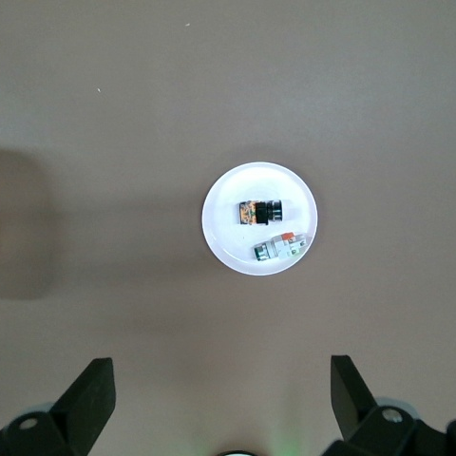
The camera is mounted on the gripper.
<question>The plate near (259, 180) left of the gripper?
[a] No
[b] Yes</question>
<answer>a</answer>
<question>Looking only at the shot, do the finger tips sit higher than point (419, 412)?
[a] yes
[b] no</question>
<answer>a</answer>
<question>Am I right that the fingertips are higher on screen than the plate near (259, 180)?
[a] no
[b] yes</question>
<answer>a</answer>
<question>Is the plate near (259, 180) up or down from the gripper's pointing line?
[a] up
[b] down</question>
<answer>a</answer>
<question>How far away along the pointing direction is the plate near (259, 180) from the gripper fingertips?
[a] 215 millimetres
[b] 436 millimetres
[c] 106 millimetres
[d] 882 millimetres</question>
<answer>b</answer>
